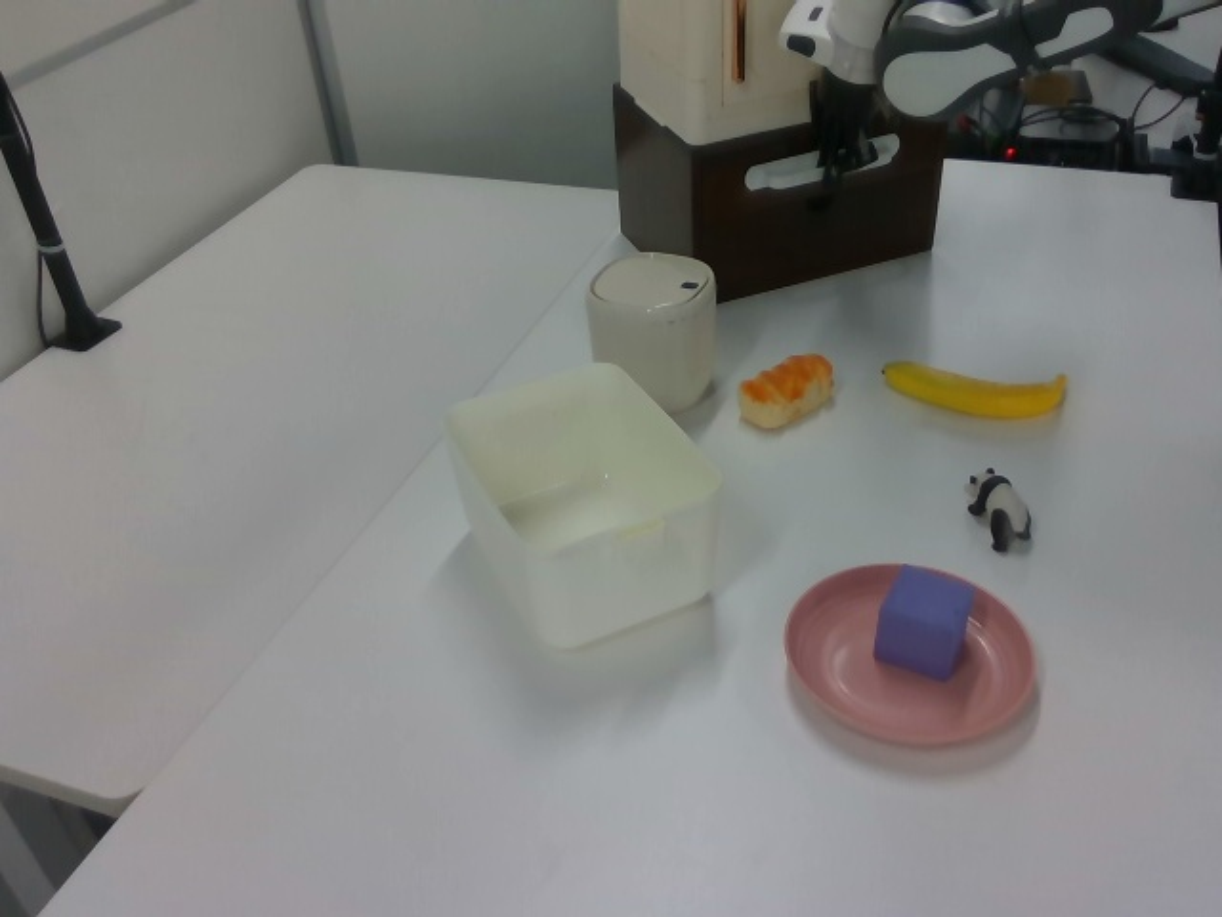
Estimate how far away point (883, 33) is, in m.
1.160
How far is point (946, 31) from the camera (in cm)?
104.2
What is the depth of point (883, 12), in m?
1.133
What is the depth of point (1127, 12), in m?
0.951
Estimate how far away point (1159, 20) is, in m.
0.958
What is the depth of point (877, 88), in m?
1.238
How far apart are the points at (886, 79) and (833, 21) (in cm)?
13.7
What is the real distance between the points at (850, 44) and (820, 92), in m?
0.097
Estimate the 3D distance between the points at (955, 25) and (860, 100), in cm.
20.6
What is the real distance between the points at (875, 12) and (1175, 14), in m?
0.280
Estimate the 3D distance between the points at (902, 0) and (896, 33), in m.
0.071
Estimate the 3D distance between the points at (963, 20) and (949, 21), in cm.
1.4
